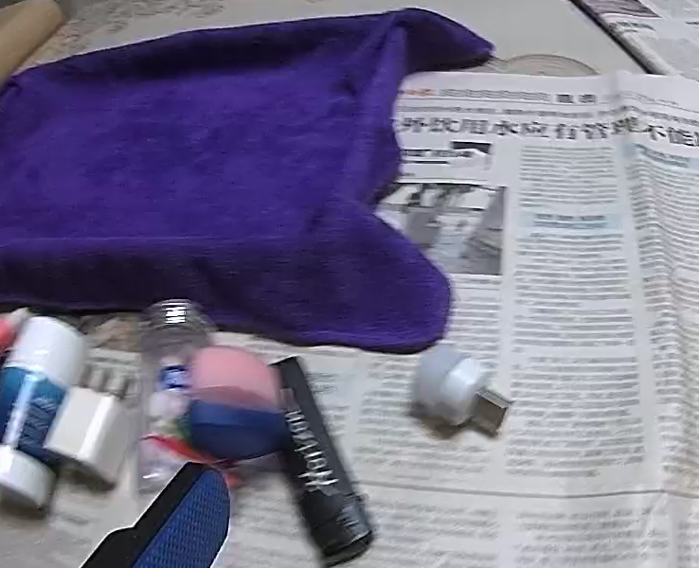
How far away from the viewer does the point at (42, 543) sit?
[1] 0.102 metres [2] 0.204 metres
2
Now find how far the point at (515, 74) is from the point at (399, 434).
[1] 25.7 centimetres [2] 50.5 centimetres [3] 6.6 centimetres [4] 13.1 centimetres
1
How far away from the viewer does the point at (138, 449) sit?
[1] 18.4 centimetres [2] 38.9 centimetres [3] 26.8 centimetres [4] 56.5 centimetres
1
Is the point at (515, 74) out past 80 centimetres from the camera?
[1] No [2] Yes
1
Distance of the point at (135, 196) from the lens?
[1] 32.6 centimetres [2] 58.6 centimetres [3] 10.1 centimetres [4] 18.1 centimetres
1
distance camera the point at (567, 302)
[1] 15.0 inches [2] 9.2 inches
2
